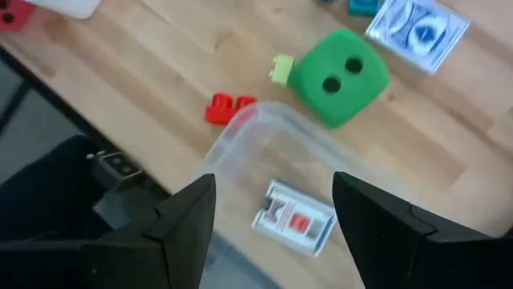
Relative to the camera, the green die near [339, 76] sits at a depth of 25.1 cm.
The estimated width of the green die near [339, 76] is 8.0 cm.
